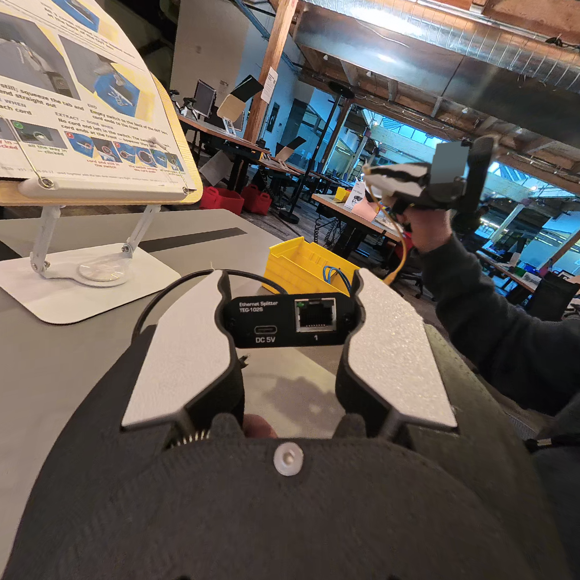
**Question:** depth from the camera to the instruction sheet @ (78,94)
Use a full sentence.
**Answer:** Judging by eye, the instruction sheet @ (78,94) is 314mm from the camera.

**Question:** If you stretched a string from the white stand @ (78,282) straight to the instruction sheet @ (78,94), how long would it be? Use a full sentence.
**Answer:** The straight-line distance between the white stand @ (78,282) and the instruction sheet @ (78,94) is 260mm.

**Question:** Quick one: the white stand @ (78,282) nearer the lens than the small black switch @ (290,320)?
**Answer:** No.

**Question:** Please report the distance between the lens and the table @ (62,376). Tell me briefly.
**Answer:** Looking through the camera, the table @ (62,376) is about 274mm away.

